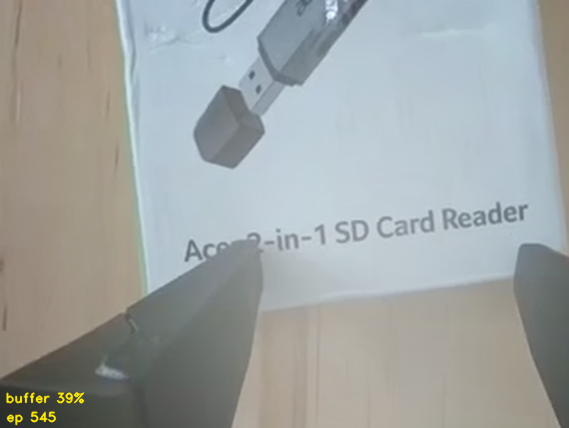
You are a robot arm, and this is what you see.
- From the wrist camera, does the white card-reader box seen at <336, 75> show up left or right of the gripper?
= left
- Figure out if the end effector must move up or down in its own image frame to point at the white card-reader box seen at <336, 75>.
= up
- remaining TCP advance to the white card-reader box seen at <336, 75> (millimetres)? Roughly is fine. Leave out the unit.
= 15
